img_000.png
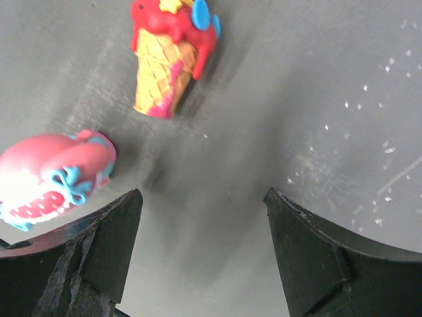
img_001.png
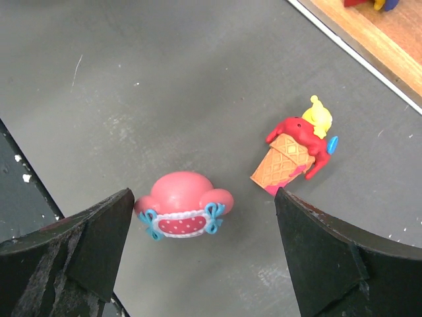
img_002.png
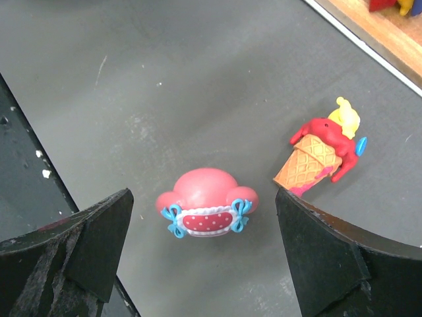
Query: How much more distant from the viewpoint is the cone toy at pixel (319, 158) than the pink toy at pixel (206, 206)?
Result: roughly 2.9 cm
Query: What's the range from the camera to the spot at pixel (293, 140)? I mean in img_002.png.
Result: roughly 18.0 cm
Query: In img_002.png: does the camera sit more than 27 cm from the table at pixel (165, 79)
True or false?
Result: false
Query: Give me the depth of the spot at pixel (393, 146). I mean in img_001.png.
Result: roughly 20.2 cm
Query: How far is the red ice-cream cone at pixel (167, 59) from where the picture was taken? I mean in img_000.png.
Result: roughly 11.6 cm
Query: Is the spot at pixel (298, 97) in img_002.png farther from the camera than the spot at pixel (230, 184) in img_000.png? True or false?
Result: true
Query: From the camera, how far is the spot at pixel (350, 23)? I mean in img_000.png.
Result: roughly 13.5 cm
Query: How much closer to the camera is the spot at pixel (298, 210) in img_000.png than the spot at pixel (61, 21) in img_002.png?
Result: 10.8 cm
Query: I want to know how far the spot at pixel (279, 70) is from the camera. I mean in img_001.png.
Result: roughly 20.9 cm
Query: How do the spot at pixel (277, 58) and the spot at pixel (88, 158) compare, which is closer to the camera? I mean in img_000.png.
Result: the spot at pixel (88, 158)
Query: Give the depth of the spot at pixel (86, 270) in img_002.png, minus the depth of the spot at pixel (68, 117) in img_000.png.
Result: -6.3 cm
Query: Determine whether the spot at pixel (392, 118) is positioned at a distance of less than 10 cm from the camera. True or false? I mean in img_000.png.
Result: false
